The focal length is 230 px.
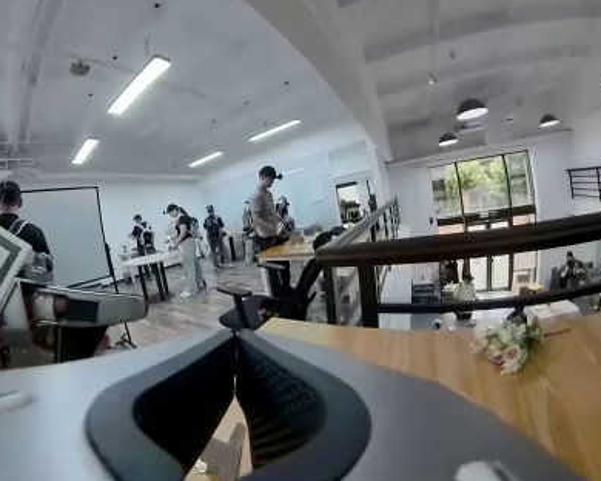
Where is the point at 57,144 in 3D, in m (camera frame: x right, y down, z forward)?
(-5.735, -2.320, 3.393)

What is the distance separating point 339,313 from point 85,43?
4.087m

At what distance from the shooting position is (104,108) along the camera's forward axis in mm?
3097

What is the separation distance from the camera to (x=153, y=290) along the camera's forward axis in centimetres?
432.4

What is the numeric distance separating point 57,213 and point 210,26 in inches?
123.12

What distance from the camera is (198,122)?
202.60 inches

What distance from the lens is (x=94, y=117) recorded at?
324.1 cm

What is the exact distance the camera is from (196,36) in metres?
2.391

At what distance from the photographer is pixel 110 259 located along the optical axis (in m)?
1.880

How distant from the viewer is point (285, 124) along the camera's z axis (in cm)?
485.6

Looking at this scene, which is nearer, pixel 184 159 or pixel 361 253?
pixel 361 253

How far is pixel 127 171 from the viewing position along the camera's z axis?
5176mm

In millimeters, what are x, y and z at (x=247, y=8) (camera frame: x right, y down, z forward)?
(-505, -3068, 2204)

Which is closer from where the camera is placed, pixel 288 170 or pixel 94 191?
pixel 94 191

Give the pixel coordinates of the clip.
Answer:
[224,454]

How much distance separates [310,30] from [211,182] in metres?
6.291

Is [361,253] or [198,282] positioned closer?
[361,253]

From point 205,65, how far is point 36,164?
423.0cm
